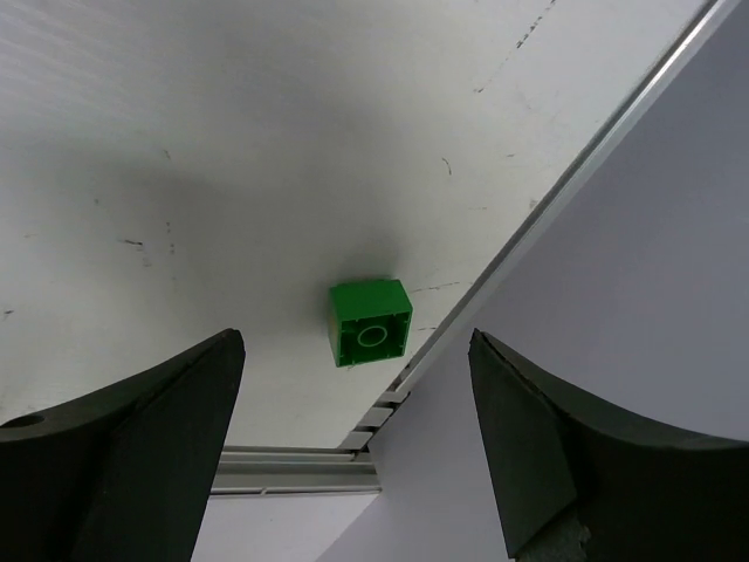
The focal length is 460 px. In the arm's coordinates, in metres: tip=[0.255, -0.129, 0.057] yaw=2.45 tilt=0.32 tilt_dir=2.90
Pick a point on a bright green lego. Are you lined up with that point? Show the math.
Bright green lego: pixel (371, 321)
Where the gripper would land: (325, 250)
Gap right in the picture ≈ 0.013 m
Gap up in the picture ≈ -0.027 m
Picture right, in the arm's axes = (cos(yaw), sin(yaw)) = (cos(2.45), sin(2.45)) = (-0.770, 0.638)
Picture up, in the arm's axes = (-sin(yaw), cos(yaw)) = (-0.638, -0.770)
Move = gap right × picture right + gap up × picture up = 0.013 × (-0.770, 0.638) + (-0.027) × (-0.638, -0.770) = (0.007, 0.029) m
Goal = tip + move = (0.255, -0.129) + (0.007, 0.029) = (0.262, -0.100) m
Length of the move = √(0.007² + 0.029²) = 0.030 m
Lined up (within 0.02 m)? 0.030 ≥ 0.02, so no
